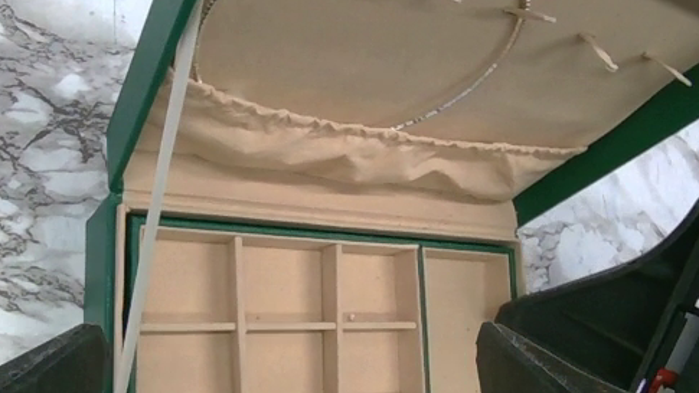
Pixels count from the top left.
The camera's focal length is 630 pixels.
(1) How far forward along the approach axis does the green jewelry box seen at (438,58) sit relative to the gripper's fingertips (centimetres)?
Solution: Approx. 12.7cm.
